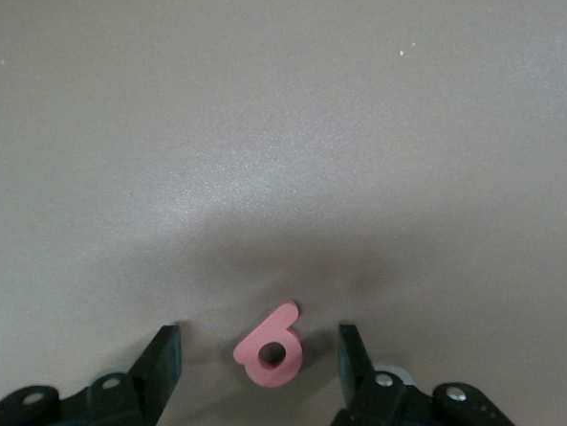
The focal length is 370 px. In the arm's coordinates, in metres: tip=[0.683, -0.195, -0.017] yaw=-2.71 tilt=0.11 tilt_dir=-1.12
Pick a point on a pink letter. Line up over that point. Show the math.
Pink letter: at (271, 350)
Where the gripper would land: (258, 340)
Error right in the picture ≈ 0.006 m
Error up in the picture ≈ -0.002 m
Picture right, in the arm's axes = (cos(yaw), sin(yaw)) = (cos(-2.71), sin(-2.71)) = (-0.908, -0.418)
Picture up, in the arm's axes = (-sin(yaw), cos(yaw)) = (0.418, -0.908)
Move = error right · picture right + error up · picture up = 0.006 · (-0.908, -0.418) + (-0.002) · (0.418, -0.908) = (-0.006, -0.001) m
Target = tip + move = (0.683, -0.195) + (-0.006, -0.001) = (0.677, -0.196) m
Distance to move = √((-0.006)² + (-0.001)²) = 0.006 m
Lined up before moving (within 0.02 m)? 0.006 < 0.02, so yes
